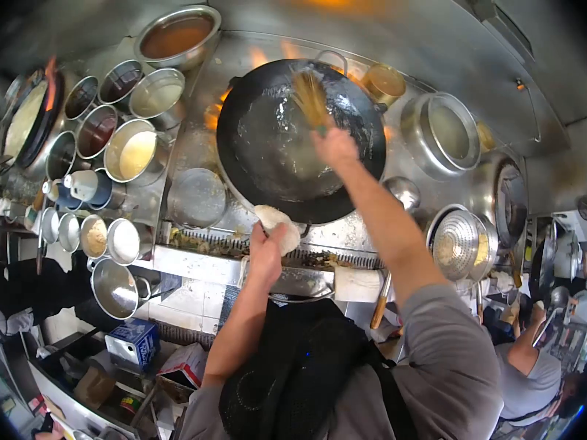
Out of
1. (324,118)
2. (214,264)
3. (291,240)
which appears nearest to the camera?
(291,240)

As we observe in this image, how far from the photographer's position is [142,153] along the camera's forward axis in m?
0.554

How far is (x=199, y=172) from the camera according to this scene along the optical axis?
2.115 ft

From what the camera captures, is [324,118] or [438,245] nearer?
[324,118]

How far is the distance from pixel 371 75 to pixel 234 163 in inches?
22.14

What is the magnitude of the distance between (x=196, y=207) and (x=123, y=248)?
10.14 inches

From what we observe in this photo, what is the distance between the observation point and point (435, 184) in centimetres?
80.4

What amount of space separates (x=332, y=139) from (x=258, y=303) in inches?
14.46

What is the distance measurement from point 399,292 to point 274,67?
601mm

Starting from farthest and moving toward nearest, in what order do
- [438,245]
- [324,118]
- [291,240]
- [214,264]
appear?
[438,245] → [214,264] → [324,118] → [291,240]

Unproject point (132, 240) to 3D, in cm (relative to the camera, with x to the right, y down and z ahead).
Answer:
(-41.3, 5.4, 47.0)

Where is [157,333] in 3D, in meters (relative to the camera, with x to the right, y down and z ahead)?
(-0.953, 0.799, 1.230)

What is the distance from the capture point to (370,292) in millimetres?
634

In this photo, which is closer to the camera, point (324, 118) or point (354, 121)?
point (324, 118)

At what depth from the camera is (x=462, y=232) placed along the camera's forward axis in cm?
66.3

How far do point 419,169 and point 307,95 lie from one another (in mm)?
550

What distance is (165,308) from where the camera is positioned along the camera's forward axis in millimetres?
1228

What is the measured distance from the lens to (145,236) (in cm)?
55.5

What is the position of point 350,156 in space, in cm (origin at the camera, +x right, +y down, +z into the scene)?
(11.7, -12.8, 43.7)

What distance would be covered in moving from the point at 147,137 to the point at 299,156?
48.7cm

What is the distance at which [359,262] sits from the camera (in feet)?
2.385

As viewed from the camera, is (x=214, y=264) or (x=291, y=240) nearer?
(x=291, y=240)

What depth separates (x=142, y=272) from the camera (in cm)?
83.4
